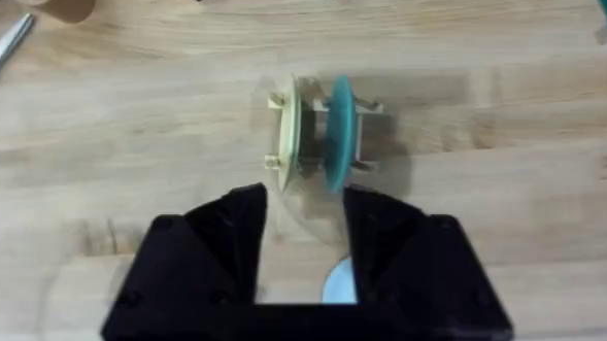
Question: Find the real distance, not the image one, between the point at <314, 229> and the point at <586, 270>.
[A] 19.4 cm [B] 49.5 cm [C] 31.0 cm
Answer: C

Question: Please tell me the depth of the point at <314, 229> as seen from the camera.
[A] 27.5 cm [B] 43.9 cm
Answer: B

Question: what depth is the point at <158, 65> at
[A] 23.5 cm [B] 43.4 cm
Answer: B

Question: What's the distance from my viewpoint to the point at <586, 270>?
[A] 264.6 cm [B] 42.6 cm [C] 78.3 cm [D] 143.9 cm
Answer: B

Question: Give me the range from the camera to the point at <268, 105>.
[A] 43.1 cm [B] 93.5 cm
Answer: A

Question: Determine the distance from the point at <160, 43> to the point at <221, 24>.
[A] 7.4 cm [B] 37.8 cm [C] 12.8 cm [D] 22.0 cm
Answer: A

Question: Length of the straight line joining the point at <474, 106> and the point at <158, 65>?
[A] 18.3 cm [B] 141.2 cm [C] 71.5 cm [D] 36.2 cm
Answer: D

